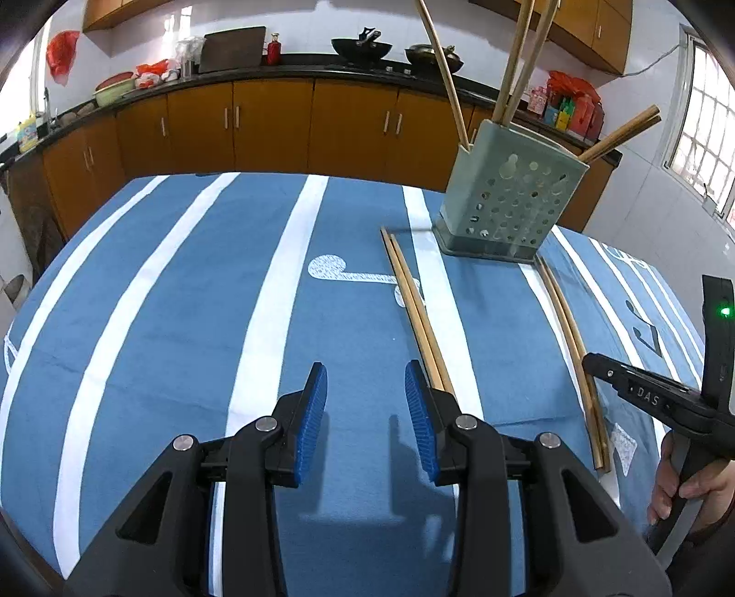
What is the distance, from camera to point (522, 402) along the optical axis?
0.18m

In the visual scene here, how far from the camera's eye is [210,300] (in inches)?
7.87

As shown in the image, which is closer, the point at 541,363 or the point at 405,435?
the point at 405,435

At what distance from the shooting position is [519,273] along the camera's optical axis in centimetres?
29.1

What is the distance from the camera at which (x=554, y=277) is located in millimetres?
299

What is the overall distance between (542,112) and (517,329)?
211.0 cm

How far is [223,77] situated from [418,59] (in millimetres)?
987

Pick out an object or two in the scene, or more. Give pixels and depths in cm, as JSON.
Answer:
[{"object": "bench", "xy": [184, 299], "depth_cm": 19.6}, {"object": "holder", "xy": [510, 202], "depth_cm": 24.3}]

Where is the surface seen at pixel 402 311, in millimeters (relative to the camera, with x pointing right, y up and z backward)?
(29, -11, -223)

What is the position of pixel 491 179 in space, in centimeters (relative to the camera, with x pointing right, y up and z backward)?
(11.4, 10.8, -22.5)

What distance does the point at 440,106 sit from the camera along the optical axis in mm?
1093

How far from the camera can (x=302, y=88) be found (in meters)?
1.00

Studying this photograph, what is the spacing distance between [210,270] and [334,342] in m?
0.13

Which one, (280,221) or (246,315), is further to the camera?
(280,221)

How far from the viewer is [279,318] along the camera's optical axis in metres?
0.20

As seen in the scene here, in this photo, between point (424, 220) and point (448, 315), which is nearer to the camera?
point (448, 315)

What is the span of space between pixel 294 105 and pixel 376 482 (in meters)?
1.39

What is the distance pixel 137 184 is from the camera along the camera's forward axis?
0.32 m
